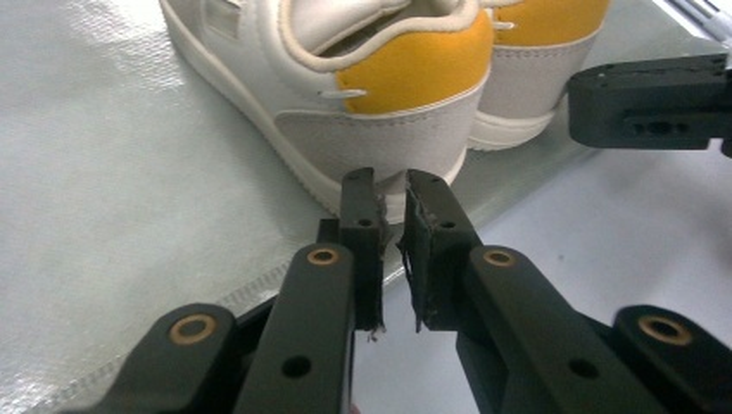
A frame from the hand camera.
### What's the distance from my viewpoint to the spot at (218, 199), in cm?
13 centimeters

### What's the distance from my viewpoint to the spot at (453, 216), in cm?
8 centimeters

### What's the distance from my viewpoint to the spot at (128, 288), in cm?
12 centimeters

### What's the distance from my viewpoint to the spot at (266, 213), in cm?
13 centimeters

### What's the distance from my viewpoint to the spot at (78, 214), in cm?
12 centimeters

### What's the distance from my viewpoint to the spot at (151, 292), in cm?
12 centimeters

